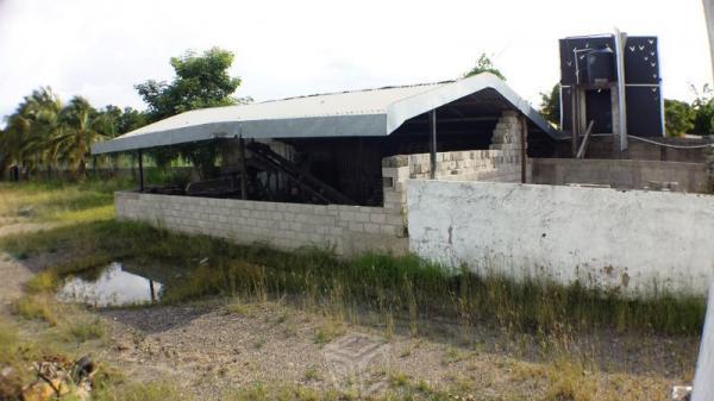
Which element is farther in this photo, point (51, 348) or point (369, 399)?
point (51, 348)

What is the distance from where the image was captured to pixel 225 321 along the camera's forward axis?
598 cm

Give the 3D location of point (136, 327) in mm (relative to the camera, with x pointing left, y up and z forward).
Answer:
(2571, -1483, 6059)

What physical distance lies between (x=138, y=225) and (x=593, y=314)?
10.1m

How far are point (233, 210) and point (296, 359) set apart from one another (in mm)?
5481

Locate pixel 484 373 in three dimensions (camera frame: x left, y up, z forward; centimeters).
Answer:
(-106, -143, 430)

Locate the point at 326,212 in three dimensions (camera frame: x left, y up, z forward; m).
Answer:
(0.49, -0.19, 8.33)

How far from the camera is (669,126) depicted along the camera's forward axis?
17203mm

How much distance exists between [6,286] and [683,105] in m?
20.6

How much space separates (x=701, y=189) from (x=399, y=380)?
7.30 m

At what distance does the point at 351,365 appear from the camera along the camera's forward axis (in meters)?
4.62

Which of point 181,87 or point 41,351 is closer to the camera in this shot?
point 41,351

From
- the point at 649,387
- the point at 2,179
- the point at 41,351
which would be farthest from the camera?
the point at 2,179

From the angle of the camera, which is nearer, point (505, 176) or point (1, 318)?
point (1, 318)

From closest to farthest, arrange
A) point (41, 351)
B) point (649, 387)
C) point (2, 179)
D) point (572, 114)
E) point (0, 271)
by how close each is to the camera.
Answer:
point (649, 387), point (41, 351), point (0, 271), point (572, 114), point (2, 179)

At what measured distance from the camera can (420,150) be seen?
1218cm

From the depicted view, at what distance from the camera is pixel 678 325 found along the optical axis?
4.89 m

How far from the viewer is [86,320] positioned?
20.9 ft

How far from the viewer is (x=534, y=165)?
455 inches

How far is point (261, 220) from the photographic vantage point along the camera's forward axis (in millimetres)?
9375

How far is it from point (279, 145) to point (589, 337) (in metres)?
11.0

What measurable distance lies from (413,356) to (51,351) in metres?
3.60

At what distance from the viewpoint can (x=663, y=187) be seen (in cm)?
744
